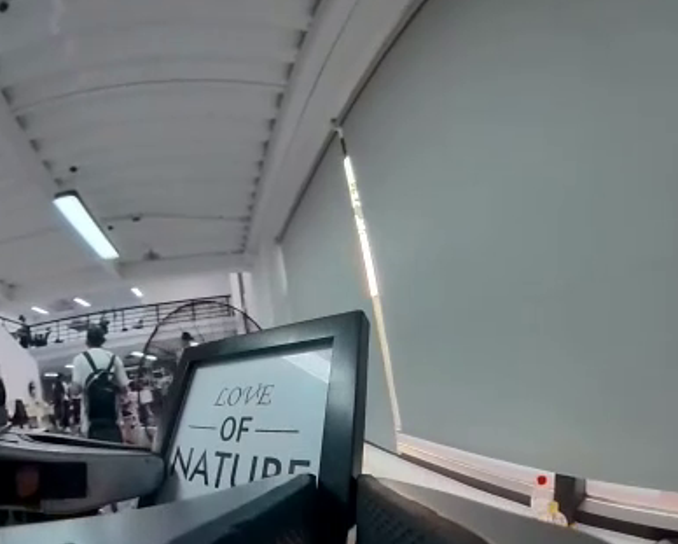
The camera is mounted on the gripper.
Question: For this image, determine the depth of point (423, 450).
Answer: About 1255 millimeters.

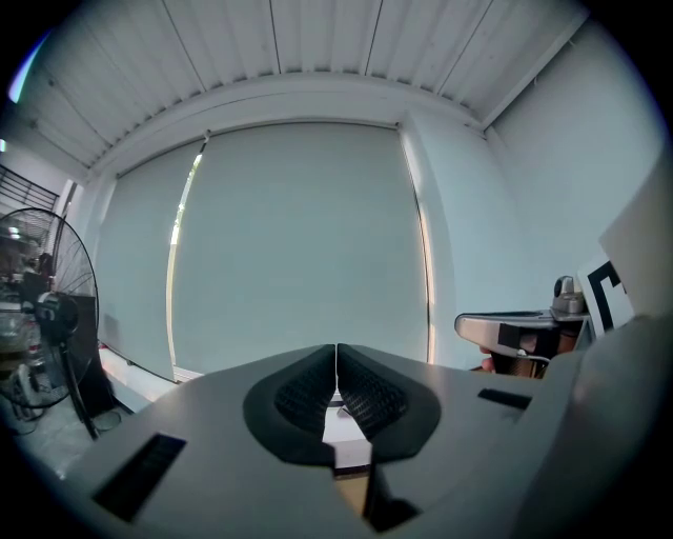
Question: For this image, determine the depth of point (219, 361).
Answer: About 914 millimeters.

